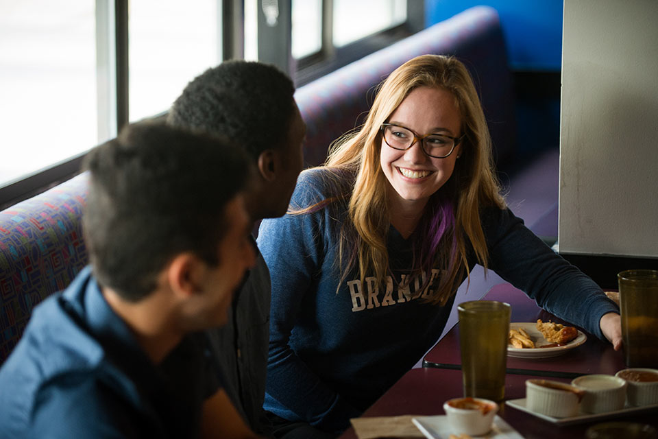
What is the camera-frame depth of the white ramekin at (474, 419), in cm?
218.2
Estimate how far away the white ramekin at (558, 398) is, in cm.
224.1
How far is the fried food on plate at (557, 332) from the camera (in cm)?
257.6
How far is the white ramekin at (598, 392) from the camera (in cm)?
225.8
